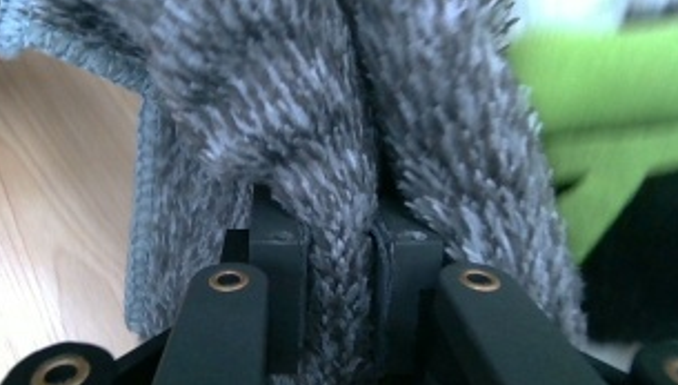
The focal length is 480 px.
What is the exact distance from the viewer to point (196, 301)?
0.213 feet

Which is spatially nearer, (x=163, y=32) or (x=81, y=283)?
(x=163, y=32)

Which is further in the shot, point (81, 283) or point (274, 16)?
point (81, 283)

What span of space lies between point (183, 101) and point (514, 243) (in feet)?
0.208

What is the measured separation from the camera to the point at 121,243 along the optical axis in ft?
0.571

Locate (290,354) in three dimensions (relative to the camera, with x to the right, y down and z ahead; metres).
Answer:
(-0.008, 0.026, 0.079)

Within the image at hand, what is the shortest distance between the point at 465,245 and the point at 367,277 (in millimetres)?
18

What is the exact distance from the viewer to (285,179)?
8.4 cm

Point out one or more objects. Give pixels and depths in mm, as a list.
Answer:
- grey cloth [305,76]: 80 mm

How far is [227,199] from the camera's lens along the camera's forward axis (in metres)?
0.096

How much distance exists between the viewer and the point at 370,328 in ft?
0.281

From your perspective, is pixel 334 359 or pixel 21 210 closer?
pixel 334 359

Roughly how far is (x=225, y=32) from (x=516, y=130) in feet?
0.170

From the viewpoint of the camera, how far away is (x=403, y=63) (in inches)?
3.22

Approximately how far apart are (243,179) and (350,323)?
0.105ft

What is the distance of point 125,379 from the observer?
0.198 ft

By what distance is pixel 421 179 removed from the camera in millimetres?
87

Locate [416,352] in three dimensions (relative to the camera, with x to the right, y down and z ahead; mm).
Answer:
(13, 26, 82)
